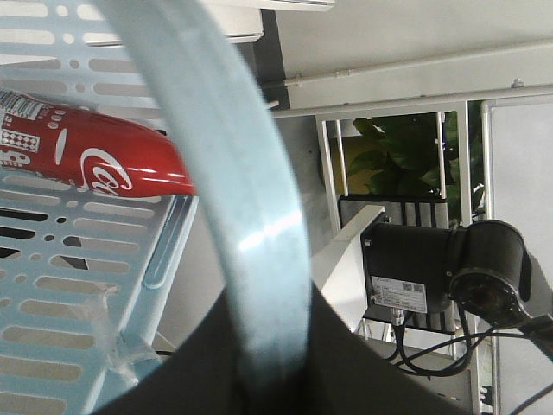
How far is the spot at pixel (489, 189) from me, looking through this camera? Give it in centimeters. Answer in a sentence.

Measured from the camera, the spot at pixel (489, 189) is 104.4 centimeters away.

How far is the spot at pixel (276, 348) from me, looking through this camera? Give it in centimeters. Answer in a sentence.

Measured from the camera, the spot at pixel (276, 348) is 7.7 centimeters away.

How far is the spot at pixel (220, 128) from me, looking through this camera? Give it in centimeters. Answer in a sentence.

Measured from the camera, the spot at pixel (220, 128) is 6.8 centimeters away.

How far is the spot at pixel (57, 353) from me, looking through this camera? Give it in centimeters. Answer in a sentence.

Measured from the camera, the spot at pixel (57, 353) is 22.1 centimeters away.

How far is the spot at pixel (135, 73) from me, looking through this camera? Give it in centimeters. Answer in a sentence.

Measured from the camera, the spot at pixel (135, 73) is 31.5 centimeters away.

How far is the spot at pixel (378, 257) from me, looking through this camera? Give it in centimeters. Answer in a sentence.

Measured from the camera, the spot at pixel (378, 257) is 47.7 centimeters away.

